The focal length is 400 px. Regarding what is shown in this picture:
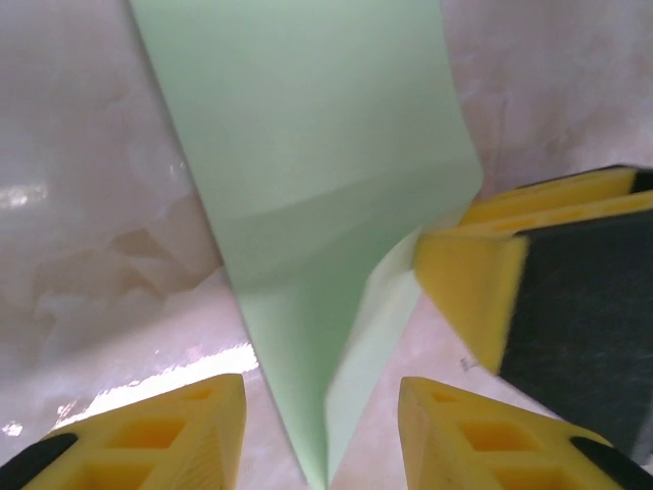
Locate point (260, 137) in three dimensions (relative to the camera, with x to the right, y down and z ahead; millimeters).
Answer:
(-17, -32, 115)

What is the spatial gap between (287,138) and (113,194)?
50mm

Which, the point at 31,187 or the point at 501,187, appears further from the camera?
the point at 501,187

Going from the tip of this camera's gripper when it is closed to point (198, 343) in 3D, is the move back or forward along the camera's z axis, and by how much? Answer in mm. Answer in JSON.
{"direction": "forward", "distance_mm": 26}

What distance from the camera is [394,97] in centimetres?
13.3

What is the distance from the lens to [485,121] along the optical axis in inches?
6.02

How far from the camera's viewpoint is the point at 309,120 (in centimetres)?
12.1

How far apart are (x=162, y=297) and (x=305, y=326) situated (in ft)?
0.155

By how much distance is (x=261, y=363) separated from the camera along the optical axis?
13.1 centimetres

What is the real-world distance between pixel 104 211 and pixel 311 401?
0.092 m

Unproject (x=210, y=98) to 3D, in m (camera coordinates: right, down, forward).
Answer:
(-0.029, -0.040, 0.107)

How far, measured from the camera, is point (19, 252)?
0.095m

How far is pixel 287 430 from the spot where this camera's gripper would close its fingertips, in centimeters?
5.7

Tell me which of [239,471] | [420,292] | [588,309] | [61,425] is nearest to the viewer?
[588,309]

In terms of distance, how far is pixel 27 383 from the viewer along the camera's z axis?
0.101 meters

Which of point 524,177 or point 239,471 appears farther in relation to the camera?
point 524,177

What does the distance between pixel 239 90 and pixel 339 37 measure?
0.036 meters

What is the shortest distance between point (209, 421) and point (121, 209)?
0.201 ft

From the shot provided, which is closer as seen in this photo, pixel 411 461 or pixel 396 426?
pixel 411 461

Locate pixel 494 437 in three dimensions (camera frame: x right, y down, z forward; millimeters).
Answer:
(32, 34, 72)

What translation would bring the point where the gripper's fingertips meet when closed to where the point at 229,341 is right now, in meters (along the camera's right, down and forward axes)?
(-0.029, -0.005, 0.030)

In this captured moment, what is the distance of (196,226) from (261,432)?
0.074 m

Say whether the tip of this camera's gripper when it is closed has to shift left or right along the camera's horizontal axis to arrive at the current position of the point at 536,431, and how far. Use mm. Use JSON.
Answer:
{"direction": "right", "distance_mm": 35}

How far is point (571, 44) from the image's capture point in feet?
0.543

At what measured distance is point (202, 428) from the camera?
0.218 ft

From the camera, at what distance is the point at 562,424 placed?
2.68 inches

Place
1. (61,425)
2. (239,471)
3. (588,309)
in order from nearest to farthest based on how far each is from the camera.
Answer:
(588,309) < (61,425) < (239,471)
